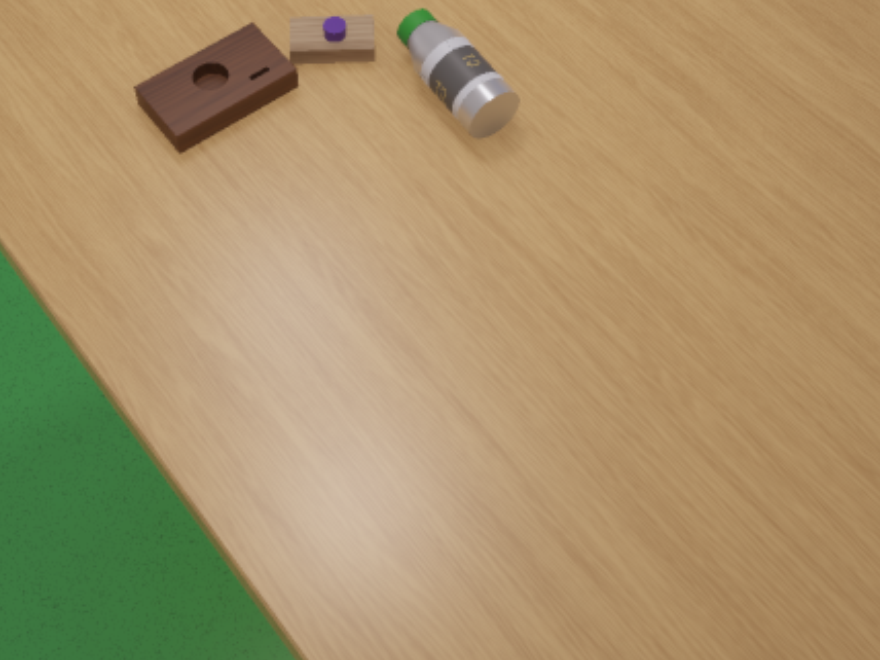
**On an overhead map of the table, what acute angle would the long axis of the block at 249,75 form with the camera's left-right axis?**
38 deg.

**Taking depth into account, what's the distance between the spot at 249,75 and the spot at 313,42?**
5.8cm.

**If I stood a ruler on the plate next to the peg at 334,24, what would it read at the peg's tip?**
1.0cm.

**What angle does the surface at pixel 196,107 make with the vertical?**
90 deg.

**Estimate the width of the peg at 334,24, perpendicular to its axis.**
1.7cm.

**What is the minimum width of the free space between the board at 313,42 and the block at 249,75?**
0.8cm.

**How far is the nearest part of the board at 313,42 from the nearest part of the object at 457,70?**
1.7cm.

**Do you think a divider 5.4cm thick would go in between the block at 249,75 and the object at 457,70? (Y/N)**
Y.

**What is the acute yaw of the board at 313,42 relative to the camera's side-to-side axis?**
3 deg.

